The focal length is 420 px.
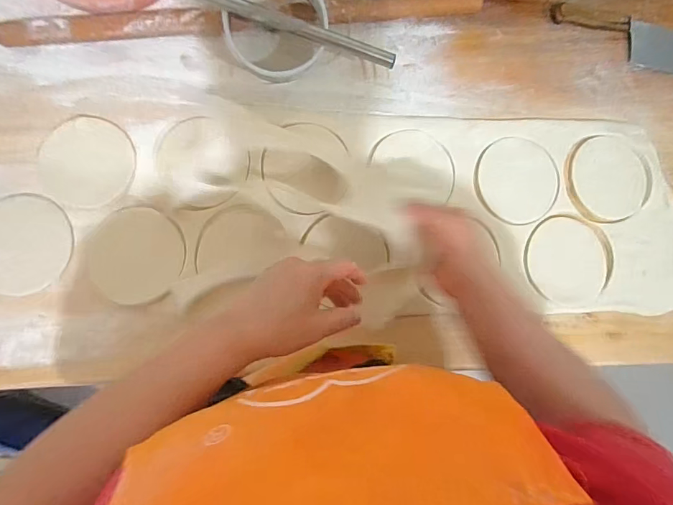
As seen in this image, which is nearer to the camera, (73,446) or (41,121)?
(73,446)

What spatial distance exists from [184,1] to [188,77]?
12.0 centimetres

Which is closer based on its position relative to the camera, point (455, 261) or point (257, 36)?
point (455, 261)

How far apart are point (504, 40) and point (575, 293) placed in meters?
0.380

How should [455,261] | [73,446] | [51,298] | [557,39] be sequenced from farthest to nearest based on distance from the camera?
1. [557,39]
2. [51,298]
3. [455,261]
4. [73,446]

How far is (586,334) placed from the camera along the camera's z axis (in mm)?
565

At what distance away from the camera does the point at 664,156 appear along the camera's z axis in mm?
574

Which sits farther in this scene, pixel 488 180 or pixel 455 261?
pixel 488 180

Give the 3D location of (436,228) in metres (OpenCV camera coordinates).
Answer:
(0.108, -0.026, 0.447)

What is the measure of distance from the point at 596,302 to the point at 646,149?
9.03 inches

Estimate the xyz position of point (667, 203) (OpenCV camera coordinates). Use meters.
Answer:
(0.454, -0.067, 0.556)

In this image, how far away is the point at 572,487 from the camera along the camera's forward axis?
209mm

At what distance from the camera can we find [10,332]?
540mm

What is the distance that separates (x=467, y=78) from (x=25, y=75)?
606 mm

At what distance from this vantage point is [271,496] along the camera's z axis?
218 mm

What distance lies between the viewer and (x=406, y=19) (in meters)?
0.603

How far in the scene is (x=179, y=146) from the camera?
1.868ft

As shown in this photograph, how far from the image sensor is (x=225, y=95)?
0.585 m

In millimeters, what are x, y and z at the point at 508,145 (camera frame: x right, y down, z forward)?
(244, -151, 582)

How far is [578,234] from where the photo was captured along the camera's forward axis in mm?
566

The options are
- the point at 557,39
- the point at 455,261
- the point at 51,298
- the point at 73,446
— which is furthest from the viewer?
the point at 557,39

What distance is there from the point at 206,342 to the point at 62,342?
1.014ft

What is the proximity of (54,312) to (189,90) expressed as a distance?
0.334 meters
